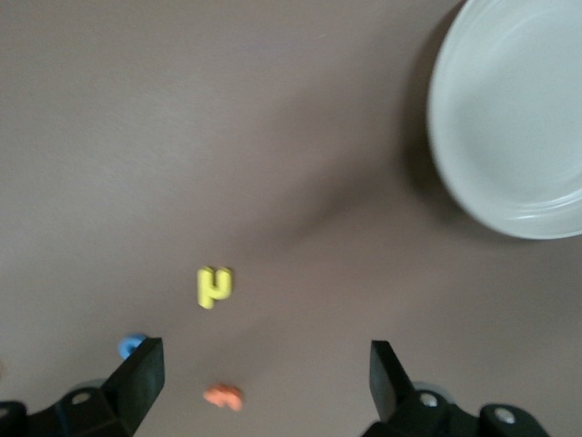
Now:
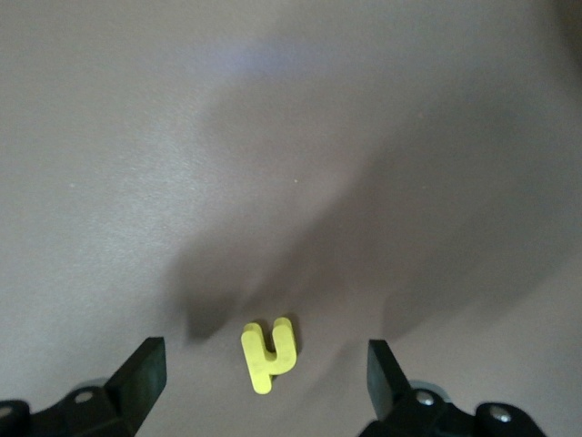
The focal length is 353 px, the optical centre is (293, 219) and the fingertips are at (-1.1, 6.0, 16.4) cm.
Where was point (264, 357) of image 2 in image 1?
[210, 287]
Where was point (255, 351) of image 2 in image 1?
[205, 282]
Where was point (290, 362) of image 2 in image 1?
[226, 295]
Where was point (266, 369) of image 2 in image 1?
[209, 294]
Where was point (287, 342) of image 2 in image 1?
[226, 283]
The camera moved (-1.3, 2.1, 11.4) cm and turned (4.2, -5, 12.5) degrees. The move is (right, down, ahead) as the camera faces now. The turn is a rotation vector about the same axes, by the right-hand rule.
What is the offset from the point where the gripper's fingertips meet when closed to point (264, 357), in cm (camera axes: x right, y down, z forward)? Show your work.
Same point in image 1: (210, 287)
Lens distortion: small
With the camera's turn undone = (210, 287) rotated by (-4.2, 5, -12.5) degrees = (260, 326)
Parallax in y = 326 - 357 = -31 px
Pixels from centre = 326 - 219 = 107 px
Depth = (focal length * move down - pixels from centre * move ahead) / parallax = (353 * 2.1 - 107 * 11.4) / (-31) = (741.3 - 1219.8) / (-31) = -478.5 / (-31) = 15.4 cm
Right of the camera = (x - centre x) * depth / focal length = (264 - 293) * 15.4 / 353 = -1.3 cm
Down from the camera = (y - centre y) * depth / focal length = (357 - 219) * 15.4 / 353 = 6.0 cm
Offset = (right, down, depth) - fingertips = (-1.3, 6.0, 15.4) - (-1.1, 6.0, 16.4) = (-0.2, 0.0, -1.0) cm
Between the fingers? yes
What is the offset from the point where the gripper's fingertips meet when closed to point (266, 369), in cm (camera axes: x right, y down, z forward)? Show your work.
Same point in image 1: (209, 294)
Lens distortion: small
With the camera's turn undone = (209, 294) rotated by (-4.2, 5, -12.5) degrees = (260, 333)
Parallax in y = 333 - 369 = -36 px
Pixels from centre = 333 - 219 = 114 px
Depth = (focal length * move down - pixels from centre * move ahead) / parallax = (353 * 2.1 - 114 * 11.4) / (-36) = (741.3 - 1299.6) / (-36) = -558.3 / (-36) = 15.5 cm
Right of the camera = (x - centre x) * depth / focal length = (266 - 293) * 15.5 / 353 = -1.2 cm
Down from the camera = (y - centre y) * depth / focal length = (369 - 219) * 15.5 / 353 = 6.6 cm
Offset = (right, down, depth) - fingertips = (-1.2, 6.6, 15.5) - (-1.1, 6.0, 16.4) = (-0.1, 0.6, -0.9) cm
Between the fingers? yes
